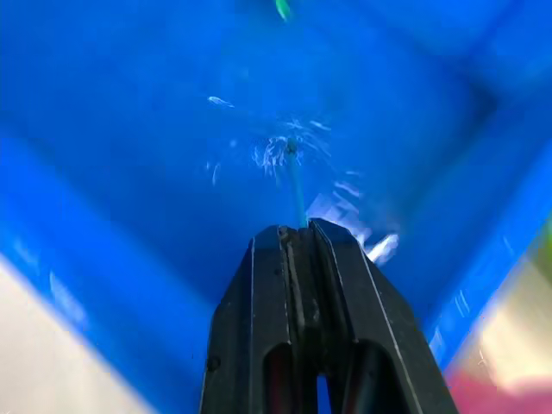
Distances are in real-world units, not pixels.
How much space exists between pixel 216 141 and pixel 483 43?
14.1cm

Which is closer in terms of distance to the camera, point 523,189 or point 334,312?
point 334,312

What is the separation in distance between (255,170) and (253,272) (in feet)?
0.30

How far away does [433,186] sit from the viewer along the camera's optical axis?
157 mm

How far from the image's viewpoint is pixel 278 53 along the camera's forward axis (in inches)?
6.79

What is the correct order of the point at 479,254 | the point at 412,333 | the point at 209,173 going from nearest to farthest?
the point at 412,333, the point at 479,254, the point at 209,173

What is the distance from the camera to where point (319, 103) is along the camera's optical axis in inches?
6.60

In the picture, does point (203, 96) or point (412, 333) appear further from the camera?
point (203, 96)

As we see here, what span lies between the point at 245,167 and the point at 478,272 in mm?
98

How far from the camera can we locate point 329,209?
0.14 m

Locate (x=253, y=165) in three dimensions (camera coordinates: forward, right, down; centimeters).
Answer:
(15.3, -1.0, -1.8)

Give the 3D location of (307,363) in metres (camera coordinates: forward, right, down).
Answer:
(0.061, 0.006, 0.029)

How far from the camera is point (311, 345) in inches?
2.40

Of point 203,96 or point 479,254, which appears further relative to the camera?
point 203,96

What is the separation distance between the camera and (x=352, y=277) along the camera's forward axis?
0.06 m

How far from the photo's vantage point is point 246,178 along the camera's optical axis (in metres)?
0.15

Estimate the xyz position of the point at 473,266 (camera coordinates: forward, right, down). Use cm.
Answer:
(9.4, 5.6, 1.8)

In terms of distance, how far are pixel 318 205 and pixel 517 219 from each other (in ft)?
0.23

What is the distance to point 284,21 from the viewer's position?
178 mm

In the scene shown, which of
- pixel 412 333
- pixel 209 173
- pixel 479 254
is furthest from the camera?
pixel 209 173

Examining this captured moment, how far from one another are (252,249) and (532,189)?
0.09 metres

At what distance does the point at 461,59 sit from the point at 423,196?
0.08 metres

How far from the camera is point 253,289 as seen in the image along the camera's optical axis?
6.2cm
